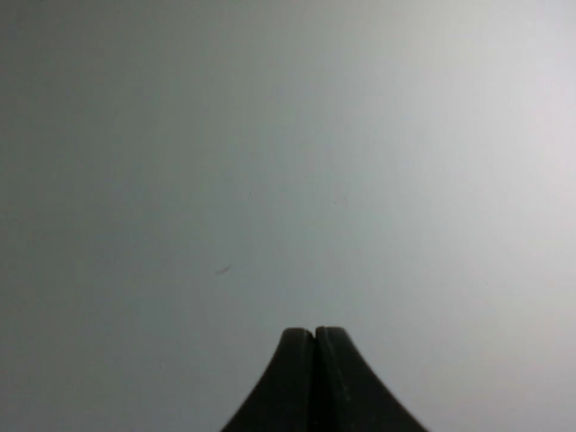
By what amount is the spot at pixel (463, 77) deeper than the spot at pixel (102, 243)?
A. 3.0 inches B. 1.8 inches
B
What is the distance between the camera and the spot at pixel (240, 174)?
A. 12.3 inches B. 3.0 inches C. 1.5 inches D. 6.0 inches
A
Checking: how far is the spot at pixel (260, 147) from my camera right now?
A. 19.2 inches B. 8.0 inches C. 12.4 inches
C
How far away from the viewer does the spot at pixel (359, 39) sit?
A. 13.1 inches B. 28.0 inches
A
